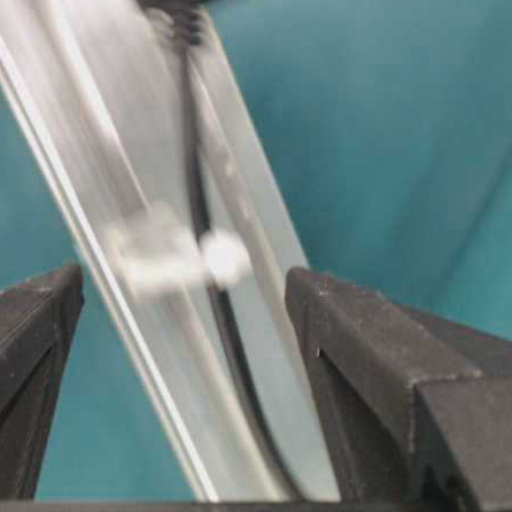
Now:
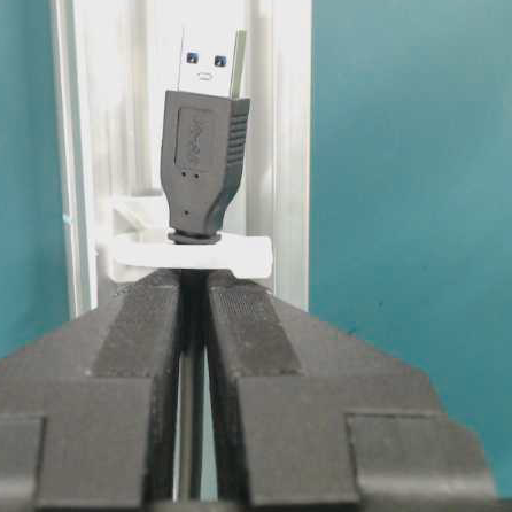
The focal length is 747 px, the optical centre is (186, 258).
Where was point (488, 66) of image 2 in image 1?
out of view
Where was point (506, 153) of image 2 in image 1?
out of view
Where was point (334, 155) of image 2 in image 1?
out of view
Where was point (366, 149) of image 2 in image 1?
out of view
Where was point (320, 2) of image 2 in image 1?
out of view
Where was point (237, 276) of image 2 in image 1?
moved
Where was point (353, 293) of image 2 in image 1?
out of view
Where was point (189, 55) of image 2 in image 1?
out of view
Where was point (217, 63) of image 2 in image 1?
out of view
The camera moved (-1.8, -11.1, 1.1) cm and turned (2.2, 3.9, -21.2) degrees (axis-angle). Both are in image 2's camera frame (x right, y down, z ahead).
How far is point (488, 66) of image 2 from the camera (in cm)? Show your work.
Same point in image 1: out of view, so can't triangulate
Depth ≈ 23.7 cm
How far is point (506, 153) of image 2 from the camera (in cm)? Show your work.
Same point in image 1: out of view, so can't triangulate
Depth ≈ 24.7 cm
